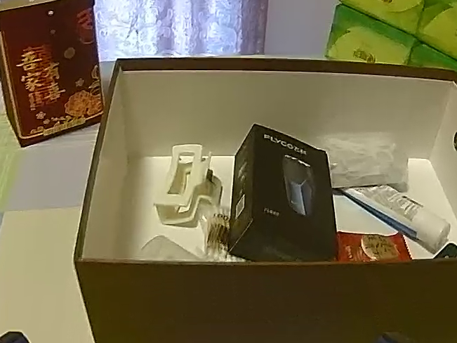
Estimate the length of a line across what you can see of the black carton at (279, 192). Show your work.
True span: about 8.9 cm
Edges: (232, 192), (331, 192)
Span in the image = 331 - 232 = 99 px
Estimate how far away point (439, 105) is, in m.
0.506
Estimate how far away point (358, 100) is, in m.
0.504
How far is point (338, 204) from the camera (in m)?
0.507
